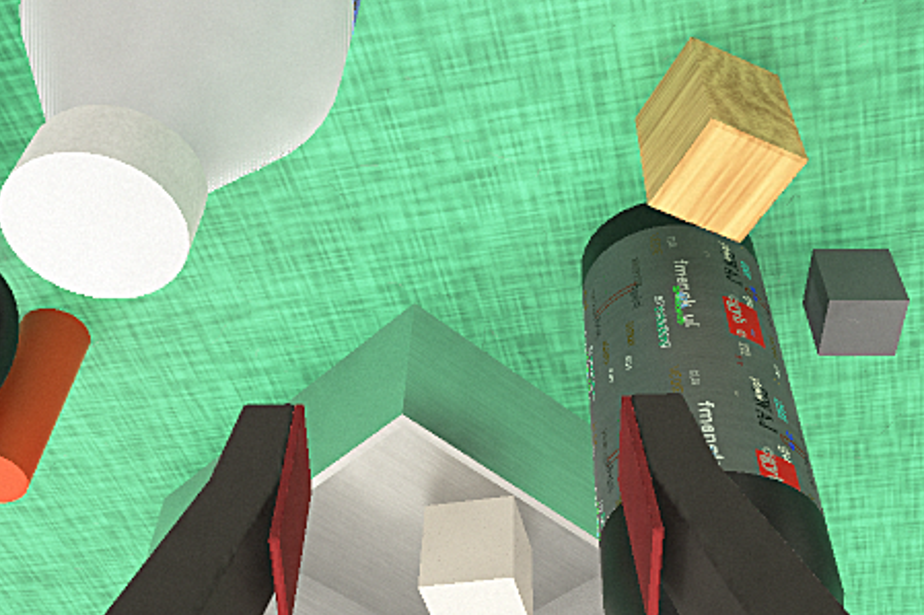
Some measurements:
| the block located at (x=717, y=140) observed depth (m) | 0.326 |
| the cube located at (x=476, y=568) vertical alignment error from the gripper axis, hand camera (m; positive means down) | 0.251 |
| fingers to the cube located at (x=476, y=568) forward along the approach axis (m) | 0.227 |
